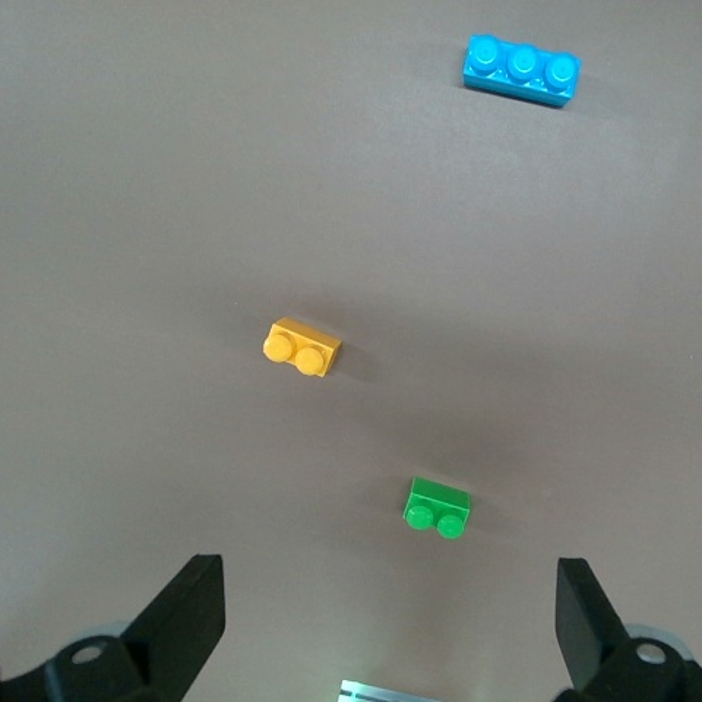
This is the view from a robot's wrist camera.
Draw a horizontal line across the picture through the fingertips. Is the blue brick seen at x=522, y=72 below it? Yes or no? No.
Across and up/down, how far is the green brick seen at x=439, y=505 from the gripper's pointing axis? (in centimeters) In gripper coordinates, pointing the fingers straight at the green brick seen at x=439, y=505 calls for a shift of 2.0 centimeters to the right and 12.2 centimeters down.
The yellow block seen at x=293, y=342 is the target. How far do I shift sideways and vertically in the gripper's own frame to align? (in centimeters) It's 11.7 centimeters to the left and 4.3 centimeters up.
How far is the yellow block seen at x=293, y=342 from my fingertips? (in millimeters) My estimate: 393 millimeters.
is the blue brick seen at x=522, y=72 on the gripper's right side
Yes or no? Yes.
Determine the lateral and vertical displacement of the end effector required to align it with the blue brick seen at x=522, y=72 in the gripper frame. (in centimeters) The alignment correction needed for the blue brick seen at x=522, y=72 in the tool frame is 8.6 centimeters to the right and 26.7 centimeters up.
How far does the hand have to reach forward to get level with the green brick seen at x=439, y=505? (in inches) 15.7 inches ahead.
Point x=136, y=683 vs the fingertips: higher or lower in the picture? Point x=136, y=683 is lower in the picture.
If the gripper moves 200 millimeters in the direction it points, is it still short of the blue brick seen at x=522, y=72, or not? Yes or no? Yes.
